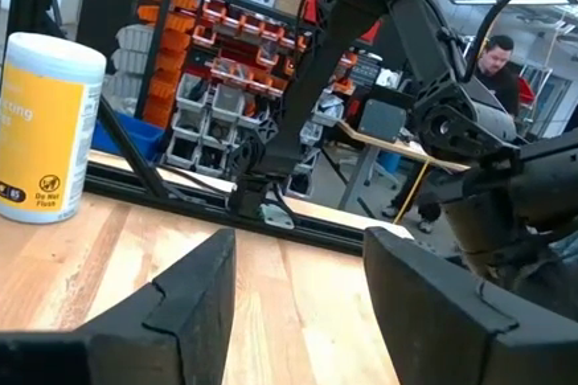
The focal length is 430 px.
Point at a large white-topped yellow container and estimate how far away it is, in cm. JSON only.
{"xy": [44, 130], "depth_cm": 48.2}
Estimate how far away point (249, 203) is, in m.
0.681
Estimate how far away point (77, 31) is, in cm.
409.9
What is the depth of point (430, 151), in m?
0.368
